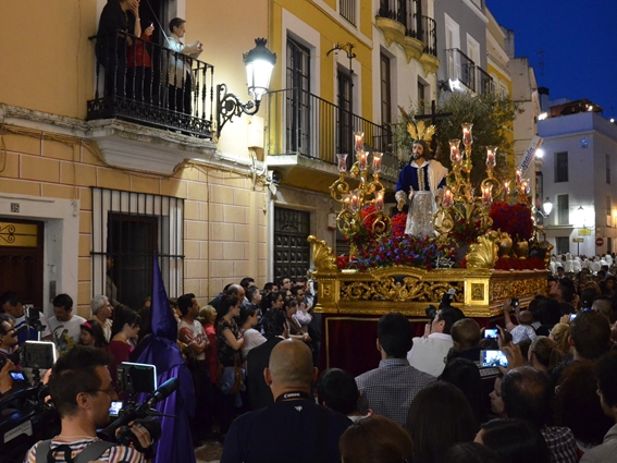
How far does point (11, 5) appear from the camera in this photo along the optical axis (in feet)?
26.2

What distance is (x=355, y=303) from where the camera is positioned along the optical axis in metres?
8.47

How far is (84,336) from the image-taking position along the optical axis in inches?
251

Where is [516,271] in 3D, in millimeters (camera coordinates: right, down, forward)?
(2524, 490, 9014)

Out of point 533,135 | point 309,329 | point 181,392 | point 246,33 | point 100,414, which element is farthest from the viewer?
point 533,135

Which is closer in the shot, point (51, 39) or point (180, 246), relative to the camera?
point (51, 39)

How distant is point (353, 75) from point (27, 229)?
927 centimetres

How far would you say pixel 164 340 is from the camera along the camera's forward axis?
201 inches

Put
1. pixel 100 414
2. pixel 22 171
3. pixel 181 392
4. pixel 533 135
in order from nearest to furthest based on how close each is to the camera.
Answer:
pixel 100 414
pixel 181 392
pixel 22 171
pixel 533 135

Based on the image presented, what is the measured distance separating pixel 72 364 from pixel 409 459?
1452 millimetres

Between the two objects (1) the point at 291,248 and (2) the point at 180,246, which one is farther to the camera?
(1) the point at 291,248

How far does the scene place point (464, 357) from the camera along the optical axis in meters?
4.53

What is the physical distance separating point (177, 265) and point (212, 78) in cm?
278

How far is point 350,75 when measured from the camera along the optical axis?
52.2ft

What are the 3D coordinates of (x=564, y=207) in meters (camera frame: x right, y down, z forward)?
(12.55, -1.17, 36.54)

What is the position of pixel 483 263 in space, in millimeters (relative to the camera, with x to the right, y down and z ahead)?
(1862, 336, 7881)

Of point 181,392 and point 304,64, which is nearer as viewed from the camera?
point 181,392

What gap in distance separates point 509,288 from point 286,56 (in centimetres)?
663

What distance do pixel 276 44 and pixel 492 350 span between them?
375 inches

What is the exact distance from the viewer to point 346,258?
8984 mm

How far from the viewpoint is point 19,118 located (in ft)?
26.2

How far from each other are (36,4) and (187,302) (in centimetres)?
399

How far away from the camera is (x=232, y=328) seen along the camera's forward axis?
7.63 metres
